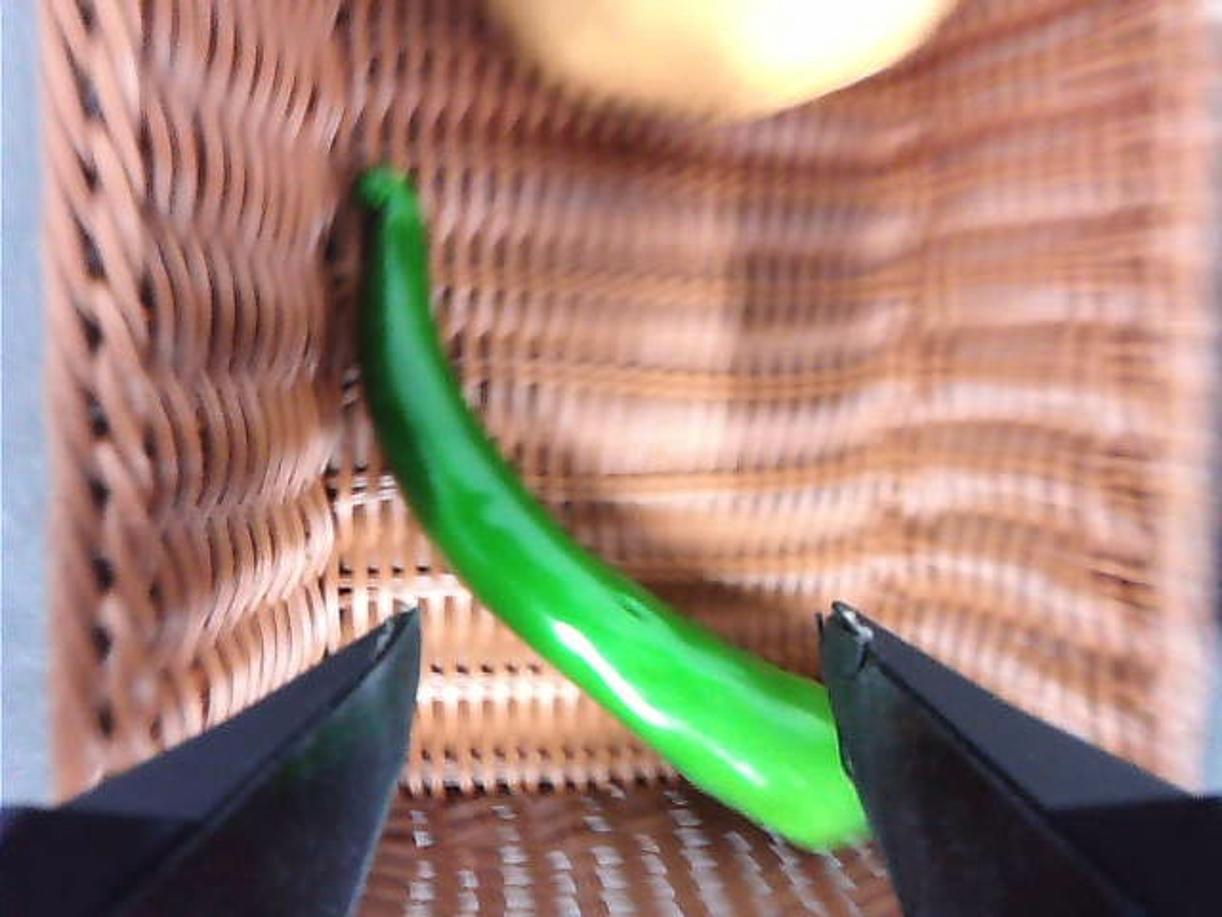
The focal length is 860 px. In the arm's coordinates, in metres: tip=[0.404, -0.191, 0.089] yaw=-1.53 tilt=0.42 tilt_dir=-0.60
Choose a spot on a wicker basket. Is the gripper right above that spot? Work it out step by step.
Wicker basket: at (867, 344)
Going straight down, the gripper lands at: (573, 591)
Gap right in the image: about 0.081 m
Gap up in the image: about 0.053 m
Image right, in the arm's axes = (cos(yaw), sin(yaw)) = (cos(-1.53), sin(-1.53)) = (0.041, -0.999)
Image up, in the arm's axes = (-sin(yaw), cos(yaw)) = (0.999, 0.041)
Move = gap right * image right + gap up * image up = 0.081 * (0.041, -0.999) + 0.053 * (0.999, 0.041) = (0.056, -0.079) m
Goal = tip + move = (0.404, -0.191) + (0.056, -0.079) = (0.460, -0.270) m
Distance to move = sqrt(0.056^2 + (-0.079)^2) = 0.097 m
Lined up (within 0.02 m)? 0.097 >= 0.02, so no
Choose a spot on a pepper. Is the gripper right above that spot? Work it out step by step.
Pepper: at (745, 726)
Going straight down, the gripper lands at: (573, 591)
Gap right in the image: about 0.034 m
Gap up in the image: about -0.028 m
Image right, in the arm's axes = (cos(yaw), sin(yaw)) = (cos(-1.53), sin(-1.53)) = (0.041, -0.999)
Image up, in the arm's axes = (-sin(yaw), cos(yaw)) = (0.999, 0.041)
Move = gap right * image right + gap up * image up = 0.034 * (0.041, -0.999) + (-0.028) * (0.999, 0.041) = (-0.027, -0.035) m
Goal = tip + move = (0.404, -0.191) + (-0.027, -0.035) = (0.377, -0.226) m
Distance to move = sqrt((-0.027)^2 + (-0.035)^2) = 0.044 m
Lined up (within 0.02 m)? 0.044 >= 0.02, so no
